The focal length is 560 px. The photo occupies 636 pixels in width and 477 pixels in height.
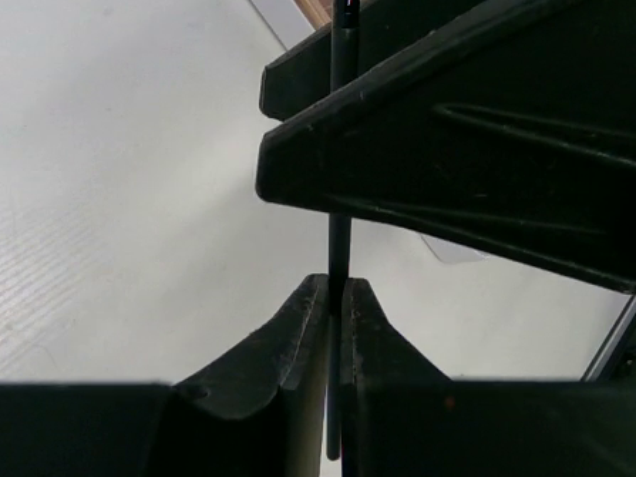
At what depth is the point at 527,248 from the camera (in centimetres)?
10.4

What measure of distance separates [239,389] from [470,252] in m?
0.329

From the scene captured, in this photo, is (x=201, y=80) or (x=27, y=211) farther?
(x=201, y=80)

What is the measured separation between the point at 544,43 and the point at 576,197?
1.15 inches

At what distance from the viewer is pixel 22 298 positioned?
0.293m

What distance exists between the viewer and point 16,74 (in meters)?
0.306

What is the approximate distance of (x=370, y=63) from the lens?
139 mm

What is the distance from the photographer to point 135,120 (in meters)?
0.330

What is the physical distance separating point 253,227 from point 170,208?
5.2cm

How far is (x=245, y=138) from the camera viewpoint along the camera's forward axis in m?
0.358

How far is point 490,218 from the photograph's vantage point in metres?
0.105

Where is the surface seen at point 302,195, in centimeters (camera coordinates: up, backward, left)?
(0.8, -10.3, 0.3)

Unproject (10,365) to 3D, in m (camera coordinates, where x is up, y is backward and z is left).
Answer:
(-0.063, -0.286, 0.152)

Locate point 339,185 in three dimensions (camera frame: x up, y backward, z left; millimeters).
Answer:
(10, -101, -4)

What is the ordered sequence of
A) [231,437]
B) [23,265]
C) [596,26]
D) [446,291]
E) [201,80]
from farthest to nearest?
[446,291], [201,80], [23,265], [596,26], [231,437]

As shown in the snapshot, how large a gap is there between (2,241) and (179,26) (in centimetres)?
16.3

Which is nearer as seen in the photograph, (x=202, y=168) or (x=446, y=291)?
(x=202, y=168)

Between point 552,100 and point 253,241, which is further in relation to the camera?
point 253,241

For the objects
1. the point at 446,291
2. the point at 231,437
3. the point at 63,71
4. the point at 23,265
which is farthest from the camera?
the point at 446,291

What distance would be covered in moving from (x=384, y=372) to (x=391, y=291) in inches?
12.09

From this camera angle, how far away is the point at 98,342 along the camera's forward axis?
0.305m

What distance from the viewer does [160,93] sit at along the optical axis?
13.32 inches

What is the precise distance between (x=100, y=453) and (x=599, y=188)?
92 mm
